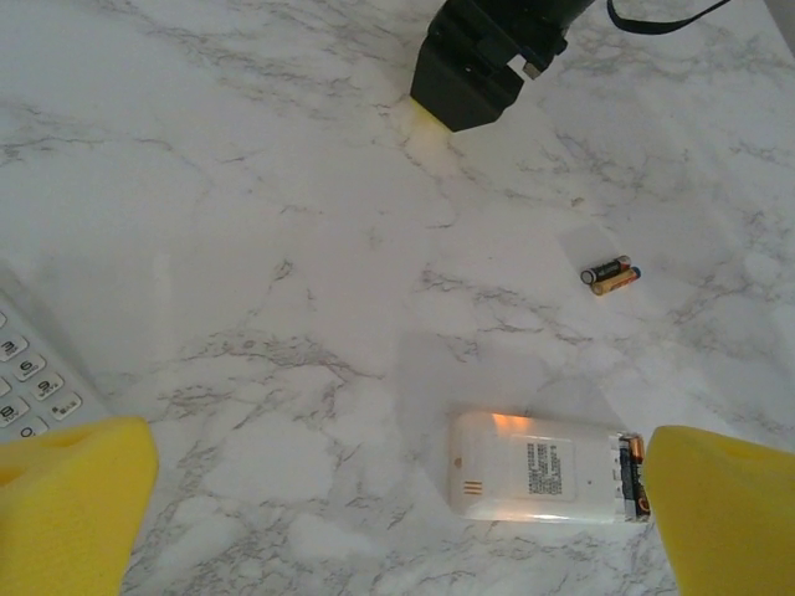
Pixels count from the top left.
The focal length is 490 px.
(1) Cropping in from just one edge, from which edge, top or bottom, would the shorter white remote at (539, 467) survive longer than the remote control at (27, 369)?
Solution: top
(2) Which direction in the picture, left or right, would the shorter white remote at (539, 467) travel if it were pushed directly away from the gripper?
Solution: right
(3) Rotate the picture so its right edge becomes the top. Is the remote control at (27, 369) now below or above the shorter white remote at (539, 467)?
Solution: below
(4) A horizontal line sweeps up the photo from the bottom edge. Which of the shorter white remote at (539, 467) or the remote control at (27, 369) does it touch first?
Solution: the shorter white remote
